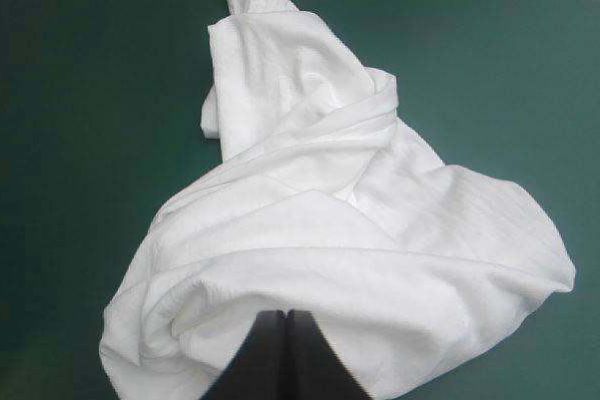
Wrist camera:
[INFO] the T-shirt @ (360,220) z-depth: 0.304 m
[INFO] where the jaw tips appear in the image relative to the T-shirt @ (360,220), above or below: below
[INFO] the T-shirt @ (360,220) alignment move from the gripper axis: right by 0.049 m, down by 0.037 m
